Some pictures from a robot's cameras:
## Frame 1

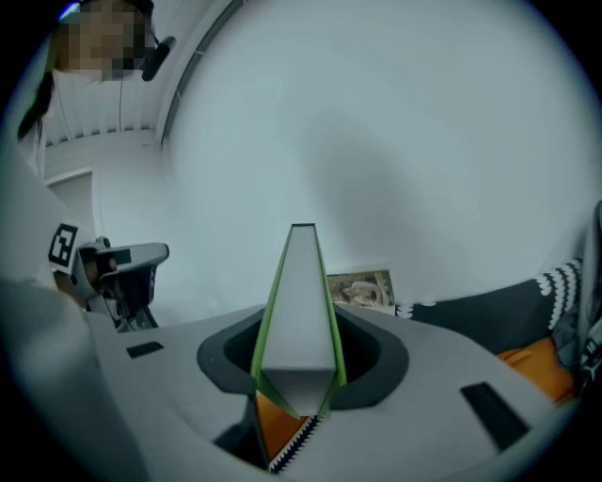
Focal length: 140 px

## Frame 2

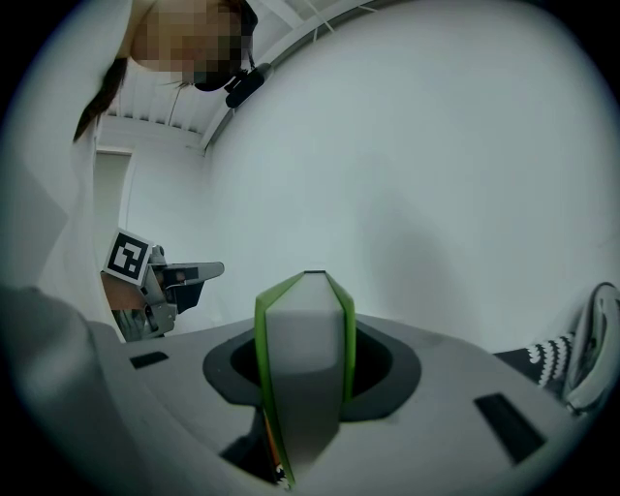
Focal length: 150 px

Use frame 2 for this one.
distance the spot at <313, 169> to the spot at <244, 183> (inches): 26.1
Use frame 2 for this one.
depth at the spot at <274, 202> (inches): 31.8
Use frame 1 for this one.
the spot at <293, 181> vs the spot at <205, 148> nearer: spot at <293, 181>
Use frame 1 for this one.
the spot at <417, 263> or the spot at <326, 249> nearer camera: spot at <417, 263>
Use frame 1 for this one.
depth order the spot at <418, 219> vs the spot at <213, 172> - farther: spot at <213, 172>
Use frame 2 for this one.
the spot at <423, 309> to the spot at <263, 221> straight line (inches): 35.1
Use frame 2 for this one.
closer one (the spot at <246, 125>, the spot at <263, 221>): spot at <263, 221>
